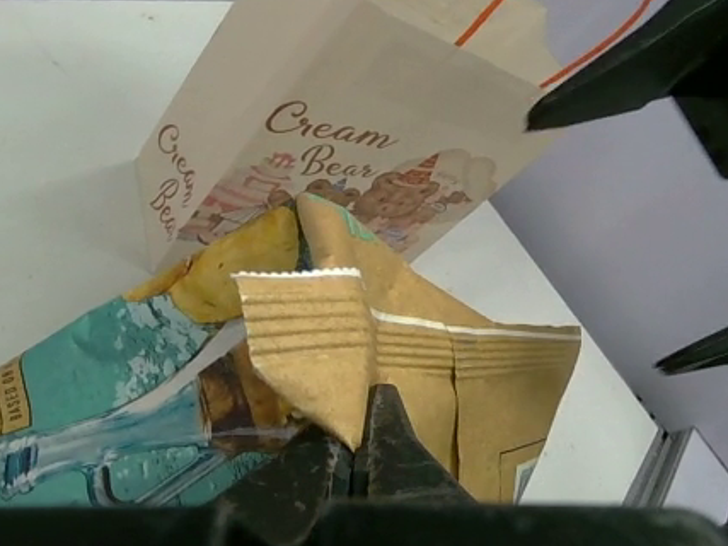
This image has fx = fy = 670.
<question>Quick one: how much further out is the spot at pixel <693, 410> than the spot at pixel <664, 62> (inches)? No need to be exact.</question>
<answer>26</answer>
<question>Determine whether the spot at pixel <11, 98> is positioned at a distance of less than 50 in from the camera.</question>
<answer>Yes</answer>
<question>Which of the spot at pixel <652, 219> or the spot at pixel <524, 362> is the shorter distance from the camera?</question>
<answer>spot at pixel <524, 362></answer>
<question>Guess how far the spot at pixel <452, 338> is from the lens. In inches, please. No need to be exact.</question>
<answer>7</answer>
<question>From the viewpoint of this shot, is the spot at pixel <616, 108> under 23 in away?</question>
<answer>Yes</answer>
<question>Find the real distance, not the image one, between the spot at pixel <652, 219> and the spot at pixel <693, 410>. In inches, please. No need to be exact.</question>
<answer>11</answer>
